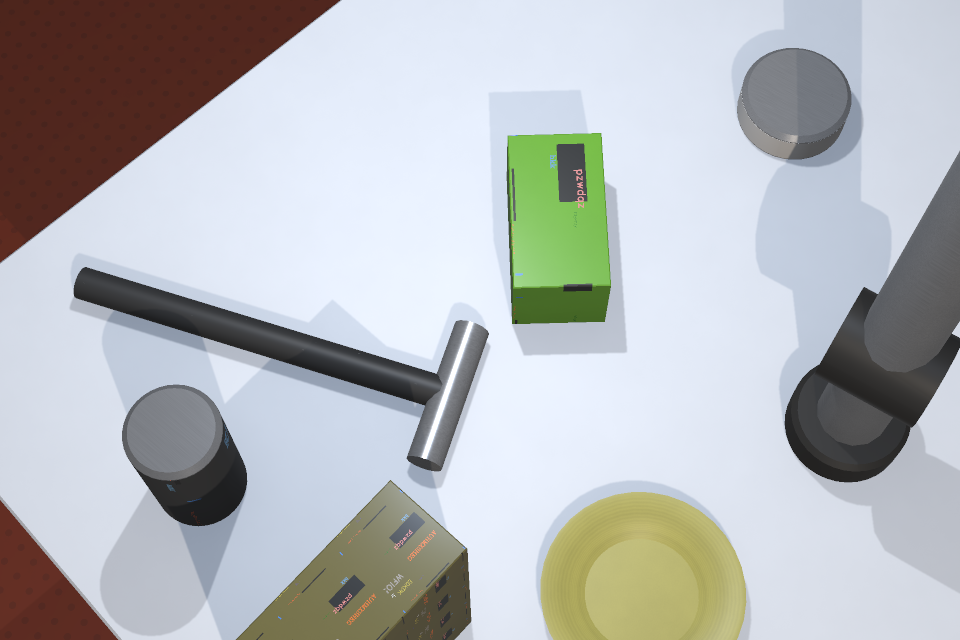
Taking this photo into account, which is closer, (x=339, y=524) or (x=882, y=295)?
(x=882, y=295)

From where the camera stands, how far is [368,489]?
45.18 inches

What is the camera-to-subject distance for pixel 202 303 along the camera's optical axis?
118.2 cm

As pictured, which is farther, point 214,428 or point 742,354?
point 742,354

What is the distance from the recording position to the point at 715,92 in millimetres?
1271

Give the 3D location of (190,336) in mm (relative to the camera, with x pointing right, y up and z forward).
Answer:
(-218, -12, 1194)

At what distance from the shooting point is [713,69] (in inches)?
50.37

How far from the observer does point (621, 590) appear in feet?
3.656

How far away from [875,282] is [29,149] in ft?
4.814

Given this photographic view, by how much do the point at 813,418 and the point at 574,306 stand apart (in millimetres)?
189

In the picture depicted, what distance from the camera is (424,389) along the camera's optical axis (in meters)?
1.151

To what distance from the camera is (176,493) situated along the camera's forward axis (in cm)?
105.6

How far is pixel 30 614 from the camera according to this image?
2043 mm

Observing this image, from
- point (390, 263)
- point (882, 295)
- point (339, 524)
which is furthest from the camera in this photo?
point (390, 263)

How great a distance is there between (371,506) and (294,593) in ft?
0.219

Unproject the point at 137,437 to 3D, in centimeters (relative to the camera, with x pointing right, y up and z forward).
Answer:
(-22.3, -7.7, 103.5)

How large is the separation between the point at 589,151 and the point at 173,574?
42.9 cm

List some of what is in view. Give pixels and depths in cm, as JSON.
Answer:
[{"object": "can", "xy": [793, 103], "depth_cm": 122.7}, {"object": "plate", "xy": [642, 574], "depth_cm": 111.9}]
